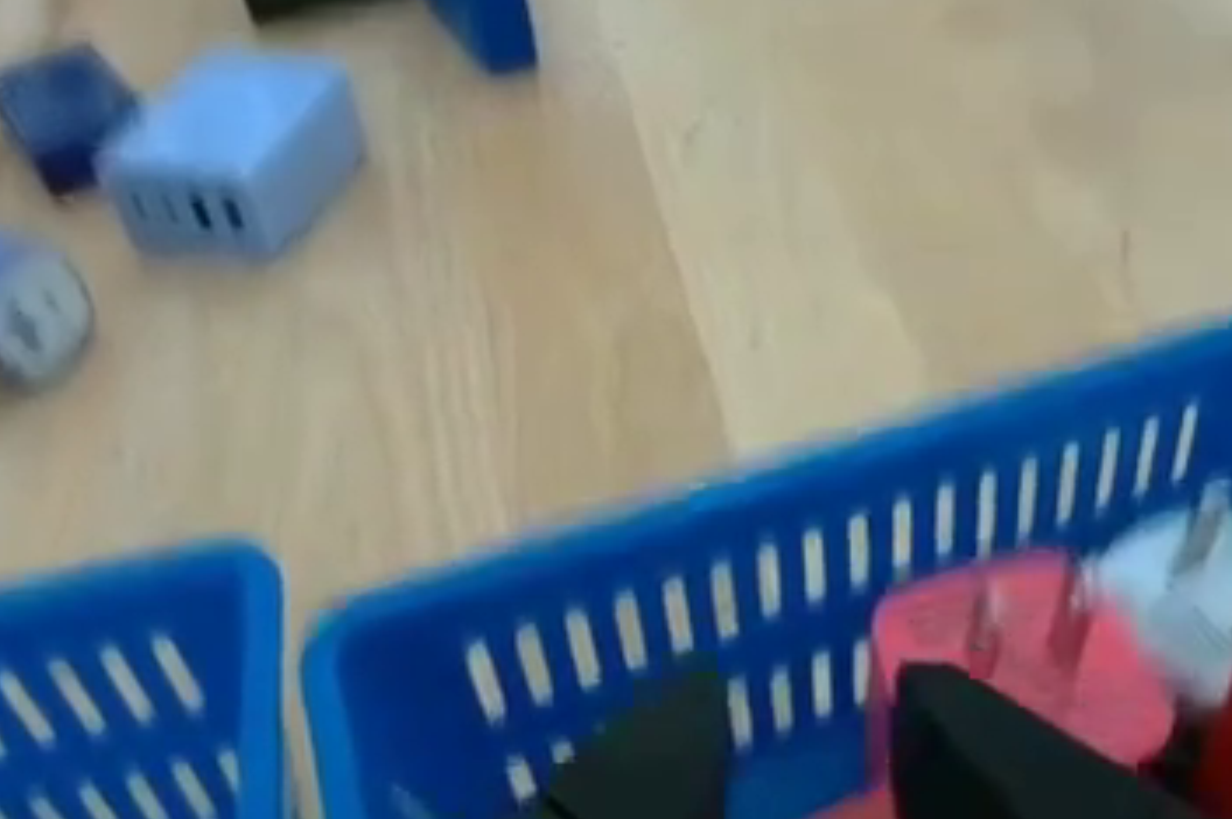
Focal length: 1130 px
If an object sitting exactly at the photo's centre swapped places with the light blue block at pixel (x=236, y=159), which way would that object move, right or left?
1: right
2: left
2

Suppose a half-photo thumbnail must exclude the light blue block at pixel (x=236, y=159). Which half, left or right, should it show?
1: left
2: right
2

